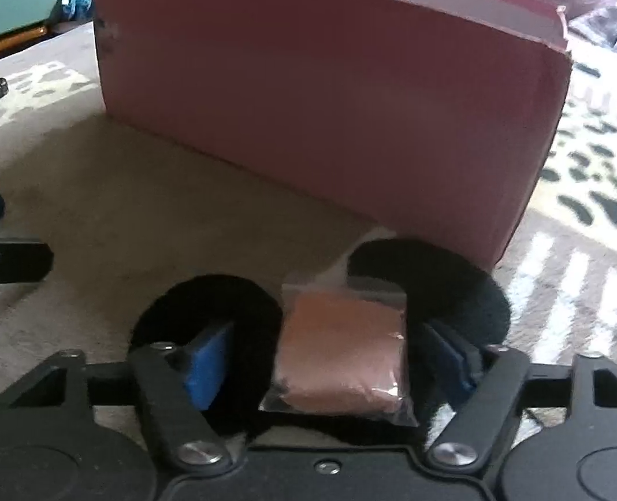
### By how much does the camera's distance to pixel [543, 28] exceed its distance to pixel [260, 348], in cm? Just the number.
10.9

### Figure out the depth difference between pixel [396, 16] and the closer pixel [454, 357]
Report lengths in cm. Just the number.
4.2

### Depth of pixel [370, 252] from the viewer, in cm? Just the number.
19.5

